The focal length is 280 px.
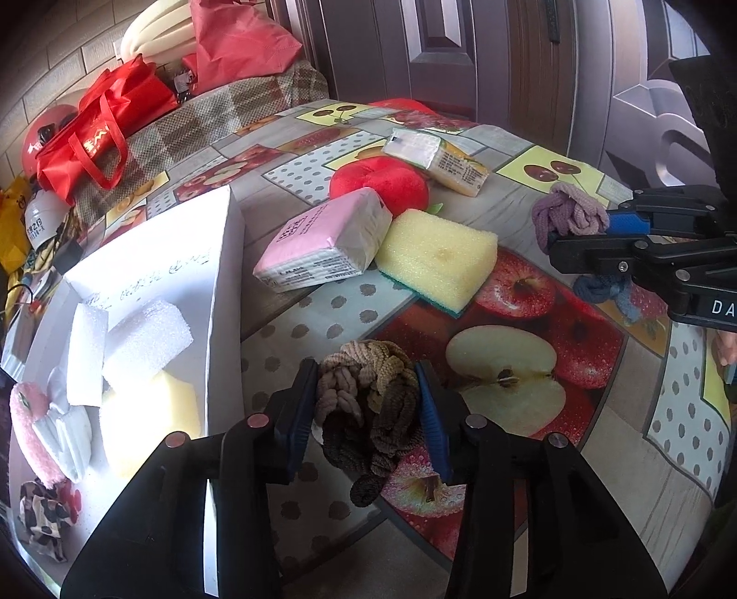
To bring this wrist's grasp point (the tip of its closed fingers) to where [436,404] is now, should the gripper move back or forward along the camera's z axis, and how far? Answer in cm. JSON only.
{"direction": "back", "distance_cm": 4.3}

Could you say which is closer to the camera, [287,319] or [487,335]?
[487,335]

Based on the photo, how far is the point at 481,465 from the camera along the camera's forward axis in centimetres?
6.0

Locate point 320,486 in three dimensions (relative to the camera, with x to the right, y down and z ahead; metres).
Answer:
(-0.019, 0.079, 0.102)

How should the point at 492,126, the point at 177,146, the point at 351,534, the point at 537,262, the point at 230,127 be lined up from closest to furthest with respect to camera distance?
the point at 351,534, the point at 537,262, the point at 492,126, the point at 177,146, the point at 230,127

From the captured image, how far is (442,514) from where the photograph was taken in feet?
0.287

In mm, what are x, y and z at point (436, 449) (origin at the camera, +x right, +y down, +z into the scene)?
(22, 45, 77)

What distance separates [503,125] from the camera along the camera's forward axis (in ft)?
1.636

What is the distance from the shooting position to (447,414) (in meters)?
0.082

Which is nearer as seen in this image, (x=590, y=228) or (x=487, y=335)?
(x=590, y=228)

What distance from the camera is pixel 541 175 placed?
23.2 centimetres

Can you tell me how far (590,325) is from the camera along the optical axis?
0.126 metres

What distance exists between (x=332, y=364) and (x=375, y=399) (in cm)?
2.2

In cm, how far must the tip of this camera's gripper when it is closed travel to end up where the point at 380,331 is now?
2.8

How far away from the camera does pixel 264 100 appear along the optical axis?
53.8 cm

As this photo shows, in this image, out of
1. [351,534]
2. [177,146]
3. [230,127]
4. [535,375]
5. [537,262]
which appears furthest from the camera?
[230,127]

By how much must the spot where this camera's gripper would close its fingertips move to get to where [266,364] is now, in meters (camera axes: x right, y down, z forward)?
(-0.052, -0.001, 0.013)

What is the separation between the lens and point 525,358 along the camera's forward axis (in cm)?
12.4

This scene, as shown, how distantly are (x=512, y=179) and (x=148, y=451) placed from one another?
35.9 centimetres

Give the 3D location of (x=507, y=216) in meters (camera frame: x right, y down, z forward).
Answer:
(0.113, -0.067, 0.196)

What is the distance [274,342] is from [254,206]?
0.562ft

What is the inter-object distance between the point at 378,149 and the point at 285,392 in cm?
30.0

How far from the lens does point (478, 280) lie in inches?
5.42

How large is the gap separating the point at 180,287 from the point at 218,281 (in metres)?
0.087

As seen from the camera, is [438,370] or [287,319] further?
[287,319]

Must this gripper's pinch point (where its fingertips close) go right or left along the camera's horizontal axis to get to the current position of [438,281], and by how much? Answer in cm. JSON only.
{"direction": "right", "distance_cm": 3.6}

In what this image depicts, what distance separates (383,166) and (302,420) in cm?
16.5
